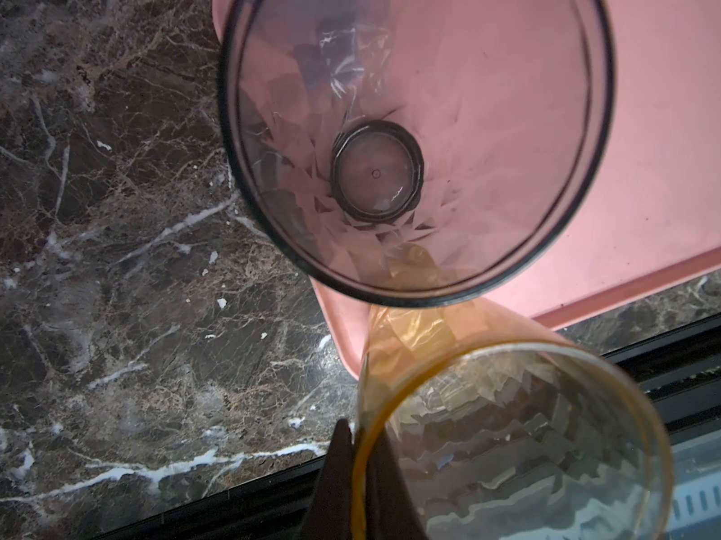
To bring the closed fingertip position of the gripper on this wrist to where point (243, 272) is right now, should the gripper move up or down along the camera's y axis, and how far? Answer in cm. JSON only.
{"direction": "up", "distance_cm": 4.6}

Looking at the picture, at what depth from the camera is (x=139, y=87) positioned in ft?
0.627

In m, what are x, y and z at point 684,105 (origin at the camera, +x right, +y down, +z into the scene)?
(0.211, -0.100, 0.197)

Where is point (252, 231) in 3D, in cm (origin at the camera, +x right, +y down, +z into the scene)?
(-7.5, -2.5, 20.8)

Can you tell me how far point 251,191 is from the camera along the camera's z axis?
65 millimetres

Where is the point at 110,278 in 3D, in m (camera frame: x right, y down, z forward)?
(-0.176, 0.006, 0.212)

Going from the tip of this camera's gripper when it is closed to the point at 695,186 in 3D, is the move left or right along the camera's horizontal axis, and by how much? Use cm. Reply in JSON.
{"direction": "right", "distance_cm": 22.8}

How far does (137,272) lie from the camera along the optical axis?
0.211m

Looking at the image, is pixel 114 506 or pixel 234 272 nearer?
pixel 234 272

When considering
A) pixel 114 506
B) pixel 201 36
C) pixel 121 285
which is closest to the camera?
pixel 201 36

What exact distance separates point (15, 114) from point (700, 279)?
0.481m

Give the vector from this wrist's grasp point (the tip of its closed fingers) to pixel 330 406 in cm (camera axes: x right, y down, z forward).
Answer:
(-2.1, 4.7, 13.6)

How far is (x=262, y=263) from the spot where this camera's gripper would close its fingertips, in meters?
0.144

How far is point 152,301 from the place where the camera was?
215 mm

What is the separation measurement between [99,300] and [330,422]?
18.5cm

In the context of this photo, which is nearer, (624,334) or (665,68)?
(665,68)

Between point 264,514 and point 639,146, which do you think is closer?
point 639,146

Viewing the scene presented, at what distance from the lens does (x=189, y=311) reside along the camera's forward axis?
0.711ft

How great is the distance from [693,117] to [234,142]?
28.8 cm

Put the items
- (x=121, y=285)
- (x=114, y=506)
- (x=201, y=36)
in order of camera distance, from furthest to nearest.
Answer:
1. (x=114, y=506)
2. (x=121, y=285)
3. (x=201, y=36)

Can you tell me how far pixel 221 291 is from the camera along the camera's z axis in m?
0.215

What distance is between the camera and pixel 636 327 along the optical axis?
22.8 centimetres

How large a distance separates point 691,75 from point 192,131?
32.5 centimetres

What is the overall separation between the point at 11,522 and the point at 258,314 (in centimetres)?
25.9

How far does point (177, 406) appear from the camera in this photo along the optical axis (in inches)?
9.01

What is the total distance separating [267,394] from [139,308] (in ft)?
0.354

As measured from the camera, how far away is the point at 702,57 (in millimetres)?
193
